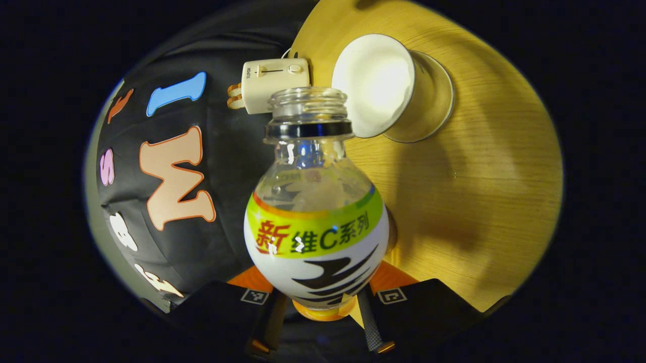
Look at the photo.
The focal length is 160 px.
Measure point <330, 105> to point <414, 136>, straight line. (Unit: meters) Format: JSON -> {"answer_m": 0.127}
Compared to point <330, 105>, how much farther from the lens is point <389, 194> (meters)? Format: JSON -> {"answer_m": 0.146}
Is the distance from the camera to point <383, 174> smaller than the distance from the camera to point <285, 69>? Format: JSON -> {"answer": true}
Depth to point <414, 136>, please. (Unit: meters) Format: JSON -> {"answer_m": 0.148}
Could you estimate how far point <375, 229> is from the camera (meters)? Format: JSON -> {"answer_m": 0.067}
